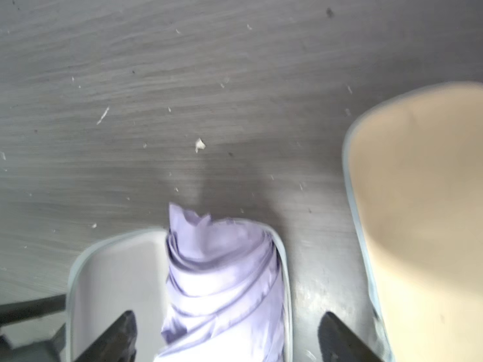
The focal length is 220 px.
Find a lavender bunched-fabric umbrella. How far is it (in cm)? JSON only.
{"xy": [221, 331], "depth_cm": 12.8}
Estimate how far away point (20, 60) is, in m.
0.266
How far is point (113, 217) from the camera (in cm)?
24.3
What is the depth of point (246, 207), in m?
0.192
